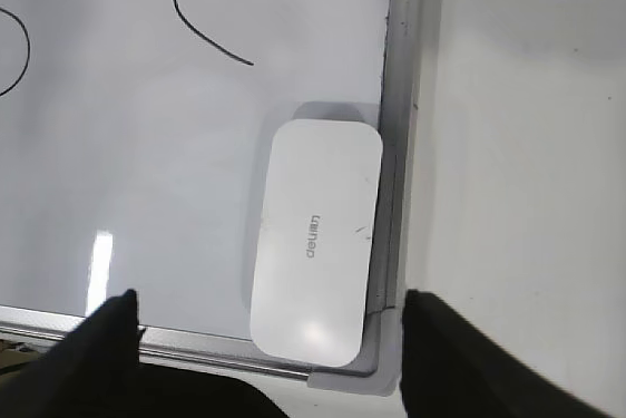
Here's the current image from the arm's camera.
Operator: How far does the eraser at <316, 241> sit from the gripper fingertips?
Robot: 17.8 centimeters
